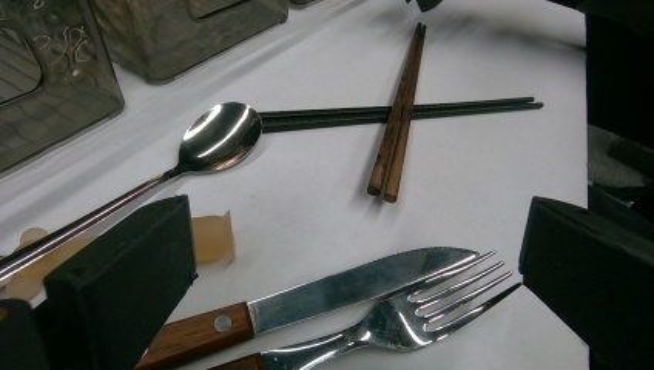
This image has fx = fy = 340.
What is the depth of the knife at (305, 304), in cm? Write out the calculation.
True size ≈ 1.3 cm
Endpoints: (299, 285), (309, 317)
Size in pixels = √((309 − 299)² + (317 − 285)²) = 34 px
Distance from the camera = focal length × true size / size in pixels = 340 × 1.3 / 34 = 13.0 cm
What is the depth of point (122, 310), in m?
0.061
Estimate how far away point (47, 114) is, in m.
0.158
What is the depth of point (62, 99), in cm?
16.1
